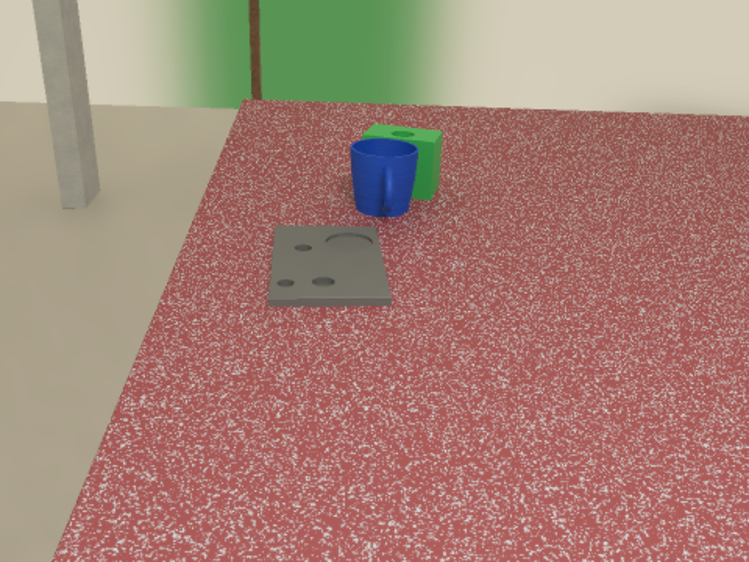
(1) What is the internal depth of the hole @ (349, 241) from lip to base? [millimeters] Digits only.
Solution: 4
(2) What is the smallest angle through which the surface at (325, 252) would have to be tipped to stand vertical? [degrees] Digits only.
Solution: 85
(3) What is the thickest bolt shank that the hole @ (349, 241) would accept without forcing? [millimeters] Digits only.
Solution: 49
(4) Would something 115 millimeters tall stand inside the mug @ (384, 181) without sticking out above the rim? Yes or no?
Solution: no
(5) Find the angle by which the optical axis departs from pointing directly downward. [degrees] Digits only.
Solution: 65
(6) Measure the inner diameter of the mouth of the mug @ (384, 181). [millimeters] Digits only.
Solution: 73
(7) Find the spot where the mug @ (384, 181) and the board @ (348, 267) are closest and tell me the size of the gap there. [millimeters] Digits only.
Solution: 22
